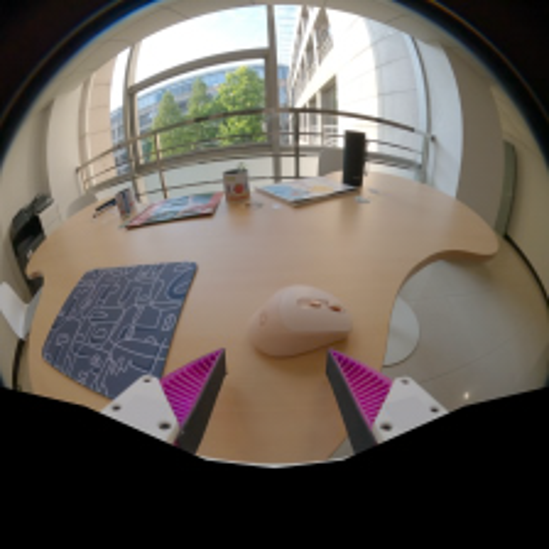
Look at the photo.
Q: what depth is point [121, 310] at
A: approx. 258 millimetres
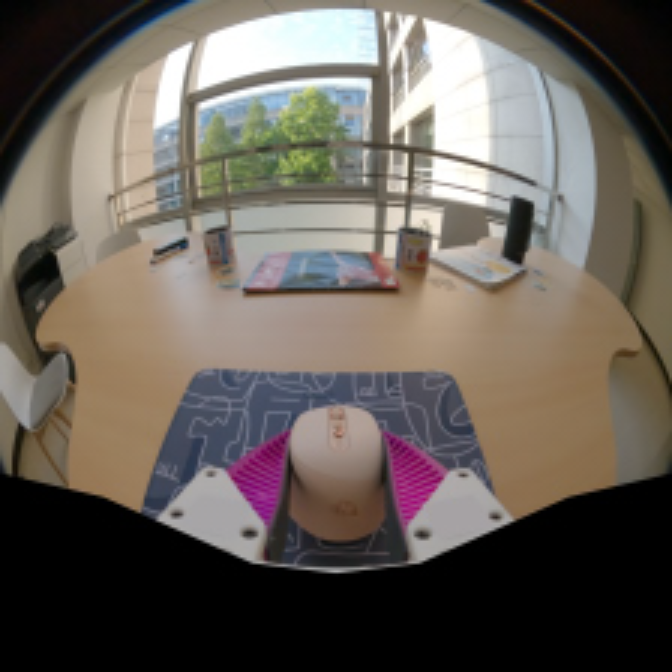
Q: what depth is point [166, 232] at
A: approx. 1866 millimetres
